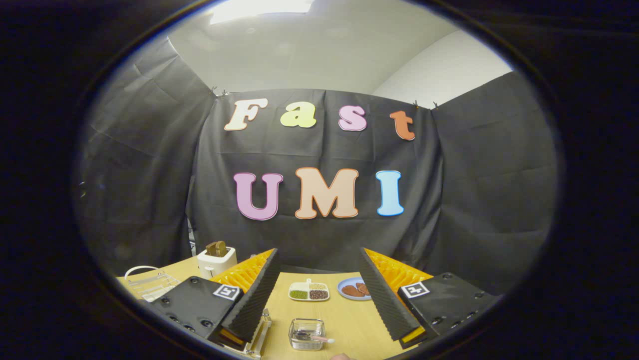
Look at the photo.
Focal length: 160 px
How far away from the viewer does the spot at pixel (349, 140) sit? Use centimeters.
97.8
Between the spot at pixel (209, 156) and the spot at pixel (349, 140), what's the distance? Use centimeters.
92.4
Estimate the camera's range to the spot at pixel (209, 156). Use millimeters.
876
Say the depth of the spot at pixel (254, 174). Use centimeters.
90.1
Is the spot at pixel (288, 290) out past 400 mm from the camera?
Yes
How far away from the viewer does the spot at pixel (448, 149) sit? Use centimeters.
88.0
